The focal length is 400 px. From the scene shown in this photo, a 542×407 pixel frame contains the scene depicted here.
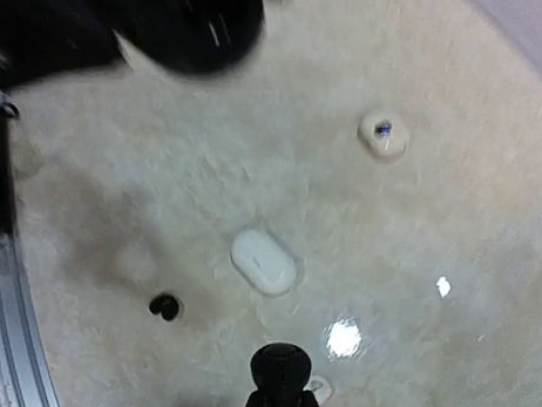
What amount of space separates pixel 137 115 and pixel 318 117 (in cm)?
21.0

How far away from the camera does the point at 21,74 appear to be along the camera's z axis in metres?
0.118

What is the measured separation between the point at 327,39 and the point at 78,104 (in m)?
0.333

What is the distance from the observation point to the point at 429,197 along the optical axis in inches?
15.38

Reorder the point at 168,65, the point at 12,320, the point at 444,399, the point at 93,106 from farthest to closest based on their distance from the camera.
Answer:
the point at 93,106 > the point at 12,320 > the point at 444,399 > the point at 168,65

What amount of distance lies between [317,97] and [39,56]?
37.1 cm

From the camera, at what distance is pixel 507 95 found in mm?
447

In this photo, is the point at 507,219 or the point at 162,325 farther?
the point at 507,219

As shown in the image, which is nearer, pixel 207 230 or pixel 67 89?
pixel 207 230

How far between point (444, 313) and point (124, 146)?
1.238 ft

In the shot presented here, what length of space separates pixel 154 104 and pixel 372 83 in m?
0.261

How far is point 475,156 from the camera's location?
0.410 m

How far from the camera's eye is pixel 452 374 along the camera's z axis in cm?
31.6

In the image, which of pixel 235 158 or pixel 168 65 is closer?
pixel 168 65

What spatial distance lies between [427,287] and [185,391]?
24.0 cm

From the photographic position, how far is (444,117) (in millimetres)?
432

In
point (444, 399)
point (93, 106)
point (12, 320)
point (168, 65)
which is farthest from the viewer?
point (93, 106)

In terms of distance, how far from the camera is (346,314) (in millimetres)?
345

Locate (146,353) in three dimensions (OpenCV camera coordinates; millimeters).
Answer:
(-114, 136, 335)

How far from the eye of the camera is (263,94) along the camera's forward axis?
1.483ft

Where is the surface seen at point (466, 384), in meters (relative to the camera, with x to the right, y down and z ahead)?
(0.178, 0.166, 0.311)

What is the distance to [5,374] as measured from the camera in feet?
1.053

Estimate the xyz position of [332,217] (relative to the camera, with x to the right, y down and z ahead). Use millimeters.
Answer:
(60, 14, 385)
